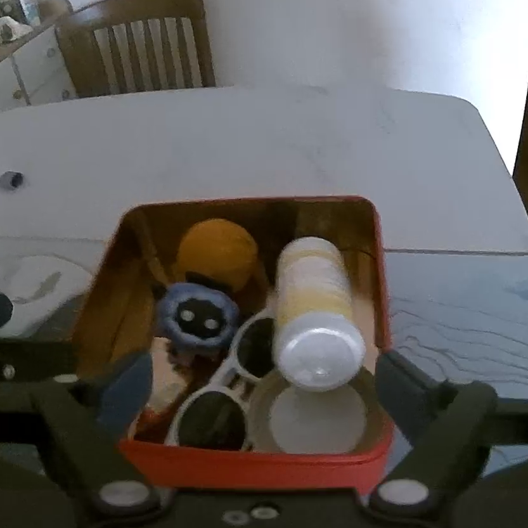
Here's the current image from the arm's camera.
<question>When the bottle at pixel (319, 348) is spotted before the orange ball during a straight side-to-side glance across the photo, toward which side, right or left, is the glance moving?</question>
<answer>left</answer>
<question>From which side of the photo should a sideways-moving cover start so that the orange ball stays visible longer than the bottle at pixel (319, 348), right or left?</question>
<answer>right</answer>
